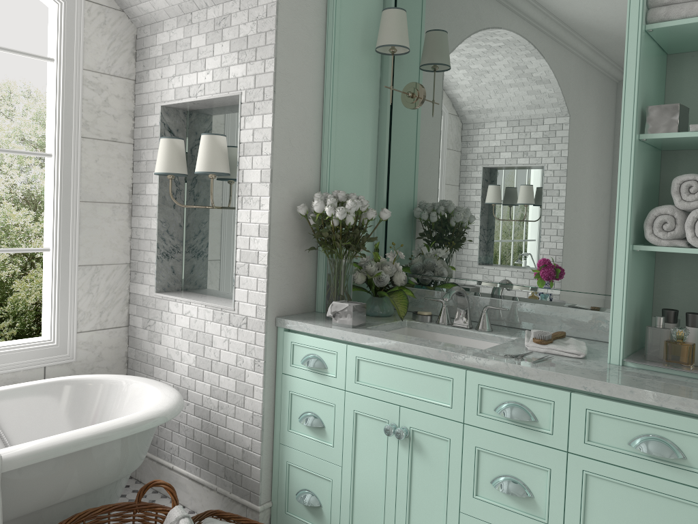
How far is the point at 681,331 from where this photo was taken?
21.0ft

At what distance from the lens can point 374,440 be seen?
2.64 m

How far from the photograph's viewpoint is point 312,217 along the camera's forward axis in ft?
9.69

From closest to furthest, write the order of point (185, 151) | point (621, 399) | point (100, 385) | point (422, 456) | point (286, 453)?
point (621, 399)
point (422, 456)
point (286, 453)
point (100, 385)
point (185, 151)

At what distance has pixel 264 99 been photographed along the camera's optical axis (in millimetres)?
2953

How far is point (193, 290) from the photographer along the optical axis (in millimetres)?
3603

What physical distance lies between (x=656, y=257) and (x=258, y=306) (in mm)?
1824

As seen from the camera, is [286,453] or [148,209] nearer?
[286,453]

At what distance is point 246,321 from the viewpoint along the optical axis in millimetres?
3038

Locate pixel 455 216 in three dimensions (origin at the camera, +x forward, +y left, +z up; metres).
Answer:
(3.19, -0.56, 0.11)

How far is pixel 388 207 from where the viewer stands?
3.46 meters

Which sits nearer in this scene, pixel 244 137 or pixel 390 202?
pixel 244 137

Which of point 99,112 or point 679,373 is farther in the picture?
point 99,112

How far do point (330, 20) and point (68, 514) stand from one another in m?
2.59

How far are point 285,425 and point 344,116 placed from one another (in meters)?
1.62

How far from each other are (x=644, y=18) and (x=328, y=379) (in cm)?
197

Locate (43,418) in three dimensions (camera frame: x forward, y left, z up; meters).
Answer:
(3.02, 1.53, -0.91)

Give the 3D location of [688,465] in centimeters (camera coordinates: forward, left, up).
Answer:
(188, -106, -71)

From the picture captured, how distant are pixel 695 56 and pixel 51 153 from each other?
3195mm

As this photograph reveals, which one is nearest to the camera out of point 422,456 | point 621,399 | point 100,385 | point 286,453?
point 621,399

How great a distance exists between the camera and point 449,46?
3.21 metres

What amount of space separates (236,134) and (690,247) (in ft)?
7.49

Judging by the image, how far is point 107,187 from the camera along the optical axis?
356 cm
